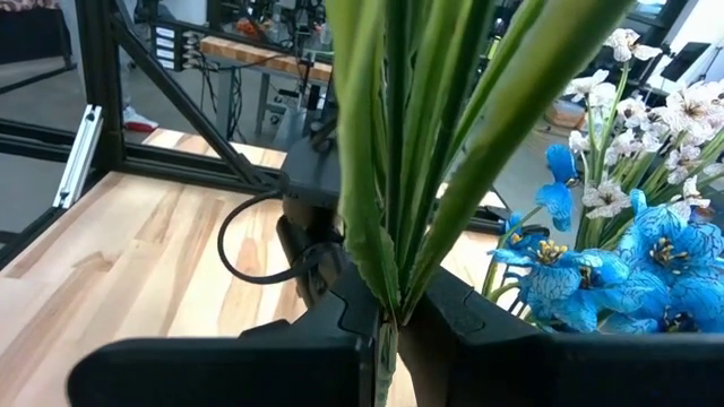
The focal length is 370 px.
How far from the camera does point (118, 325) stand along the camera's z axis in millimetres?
373

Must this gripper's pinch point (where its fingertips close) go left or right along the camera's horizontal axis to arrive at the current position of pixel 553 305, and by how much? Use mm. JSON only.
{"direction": "right", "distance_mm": 56}

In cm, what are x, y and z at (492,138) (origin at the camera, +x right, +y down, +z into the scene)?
(2.5, -1.1, 6.8)

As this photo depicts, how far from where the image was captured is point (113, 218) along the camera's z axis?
50.1 cm

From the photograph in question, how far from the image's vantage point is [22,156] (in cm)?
56.6

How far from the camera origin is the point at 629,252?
0.130m

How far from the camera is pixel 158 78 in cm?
52.1

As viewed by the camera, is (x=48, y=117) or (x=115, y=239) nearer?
(x=115, y=239)

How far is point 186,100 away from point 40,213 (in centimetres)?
24.1

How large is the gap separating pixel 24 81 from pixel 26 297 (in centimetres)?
317.5

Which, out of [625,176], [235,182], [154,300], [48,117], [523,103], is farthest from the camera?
[48,117]

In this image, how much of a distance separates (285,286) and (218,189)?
0.242 m

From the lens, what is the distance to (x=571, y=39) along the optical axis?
0.191 ft

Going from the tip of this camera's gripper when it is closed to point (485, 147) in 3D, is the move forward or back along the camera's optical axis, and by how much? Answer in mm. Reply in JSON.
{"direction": "back", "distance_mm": 40}

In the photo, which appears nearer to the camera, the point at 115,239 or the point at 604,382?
the point at 604,382

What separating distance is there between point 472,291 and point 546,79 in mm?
42

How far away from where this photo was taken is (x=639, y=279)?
12.5 centimetres

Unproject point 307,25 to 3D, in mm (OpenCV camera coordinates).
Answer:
(-252, -840, 1759)

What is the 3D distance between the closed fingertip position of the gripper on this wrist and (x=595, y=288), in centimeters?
7.0

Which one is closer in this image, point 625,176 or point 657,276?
point 657,276

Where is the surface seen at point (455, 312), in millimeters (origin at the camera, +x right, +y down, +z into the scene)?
(17, 20, 65)

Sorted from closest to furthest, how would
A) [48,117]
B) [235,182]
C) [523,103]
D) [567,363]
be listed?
[567,363] < [523,103] < [235,182] < [48,117]

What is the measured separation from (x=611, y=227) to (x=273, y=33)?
178.2 cm

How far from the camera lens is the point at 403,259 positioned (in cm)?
8.2

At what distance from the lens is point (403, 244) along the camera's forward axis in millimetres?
80

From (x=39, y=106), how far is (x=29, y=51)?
78.8 cm

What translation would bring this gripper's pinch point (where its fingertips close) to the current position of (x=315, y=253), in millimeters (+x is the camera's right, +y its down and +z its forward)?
(-49, 28, 206)
